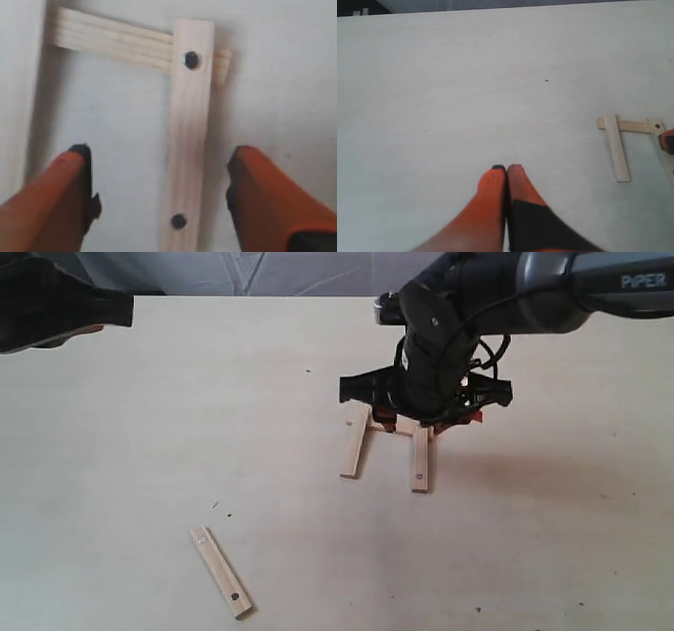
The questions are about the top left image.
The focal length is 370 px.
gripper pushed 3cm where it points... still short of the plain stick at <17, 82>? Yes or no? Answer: Yes.
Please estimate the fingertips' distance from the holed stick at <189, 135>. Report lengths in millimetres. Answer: ~50mm.
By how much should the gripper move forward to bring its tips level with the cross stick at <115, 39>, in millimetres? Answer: ~65mm.
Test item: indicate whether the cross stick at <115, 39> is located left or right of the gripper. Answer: Left.
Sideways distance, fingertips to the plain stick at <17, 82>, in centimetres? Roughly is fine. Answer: 7cm left.
